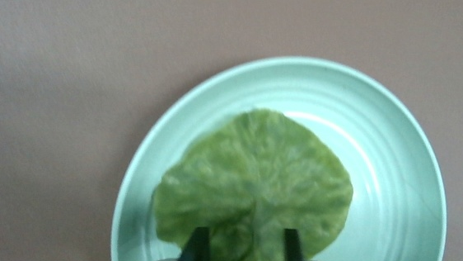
Euclidean distance to the lettuce seen at x=256, y=181 from fingertips: 4 cm
the green plate seen at x=396, y=181 fingertip range: 11 cm
